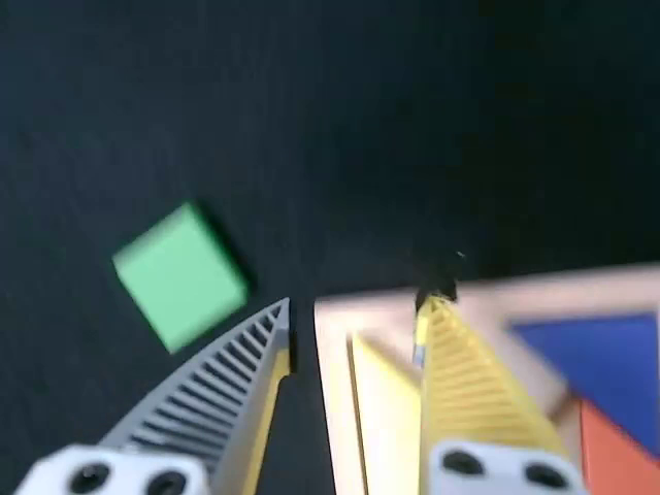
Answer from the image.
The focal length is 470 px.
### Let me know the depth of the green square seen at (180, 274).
161 millimeters

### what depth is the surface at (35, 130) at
171 millimeters

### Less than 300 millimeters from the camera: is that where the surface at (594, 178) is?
yes

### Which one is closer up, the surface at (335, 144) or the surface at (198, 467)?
the surface at (198, 467)

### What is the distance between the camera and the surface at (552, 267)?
150 millimeters

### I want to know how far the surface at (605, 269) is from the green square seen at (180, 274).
138 millimeters

